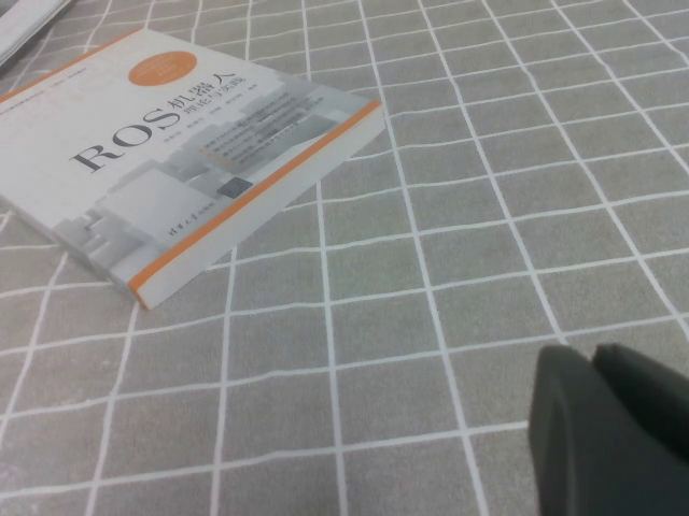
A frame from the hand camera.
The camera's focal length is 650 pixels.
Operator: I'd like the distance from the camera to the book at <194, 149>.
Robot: 14.5 in.
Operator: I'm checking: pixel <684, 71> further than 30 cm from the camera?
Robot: Yep.
